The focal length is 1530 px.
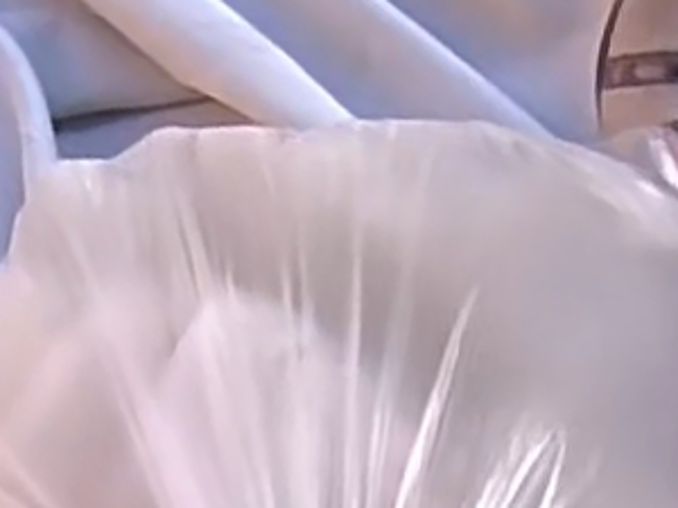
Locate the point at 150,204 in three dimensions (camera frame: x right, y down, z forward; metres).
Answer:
(-0.069, -0.018, 0.557)

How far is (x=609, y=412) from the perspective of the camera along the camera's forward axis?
53.0 centimetres

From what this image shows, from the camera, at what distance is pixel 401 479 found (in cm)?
43.1

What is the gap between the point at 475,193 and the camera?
1.918 feet

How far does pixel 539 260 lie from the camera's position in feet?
1.859

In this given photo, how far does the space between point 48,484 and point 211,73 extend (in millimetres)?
443

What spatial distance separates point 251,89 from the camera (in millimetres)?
848

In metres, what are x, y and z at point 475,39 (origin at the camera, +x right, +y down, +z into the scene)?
(0.084, -0.131, 0.929)

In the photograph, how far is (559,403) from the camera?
0.518m

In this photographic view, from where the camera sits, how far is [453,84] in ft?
2.895

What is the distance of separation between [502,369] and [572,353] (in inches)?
1.46

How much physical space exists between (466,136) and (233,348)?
0.203 m

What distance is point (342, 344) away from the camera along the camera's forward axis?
48.2cm

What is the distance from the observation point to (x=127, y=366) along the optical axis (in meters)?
0.473

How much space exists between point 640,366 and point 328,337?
0.137m

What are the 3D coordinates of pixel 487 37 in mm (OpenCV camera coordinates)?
(91, -133, 927)
